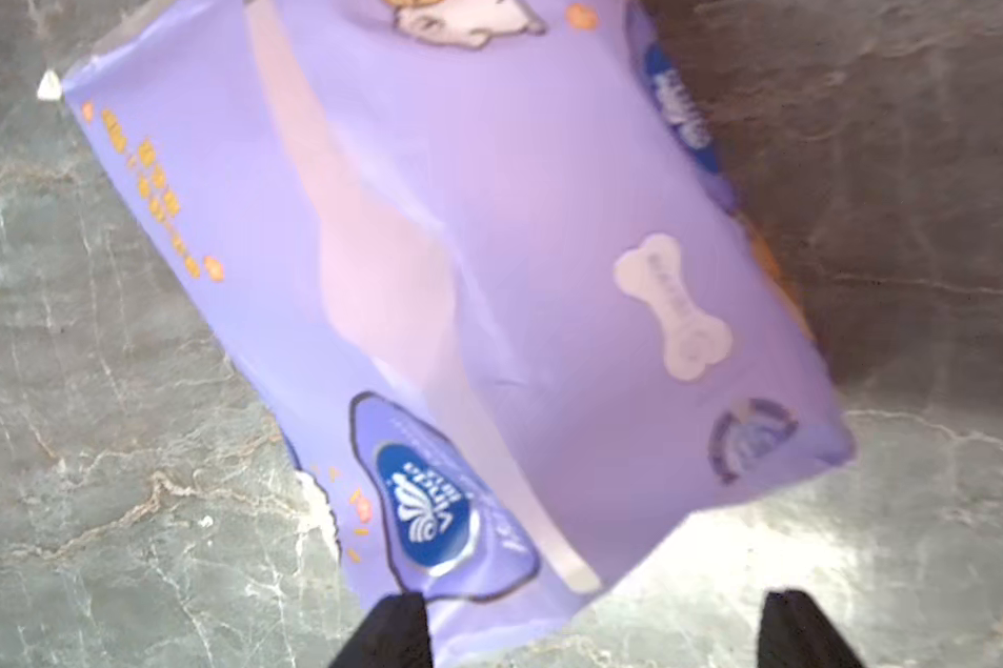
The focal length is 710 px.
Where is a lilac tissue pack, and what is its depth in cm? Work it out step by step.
Pixel: (396, 126)
Edges: (231, 357), (687, 94)
Span in the image = √((687 − 231)² + (357 − 94)²) = 526 px
True span ≈ 9.5 cm
Distance from the camera = focal length × true span ÷ span in the image = 710 × 9.5 ÷ 526 = 12.8 cm
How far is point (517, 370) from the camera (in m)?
0.113
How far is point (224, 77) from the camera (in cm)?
12.6
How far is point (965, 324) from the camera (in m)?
0.162
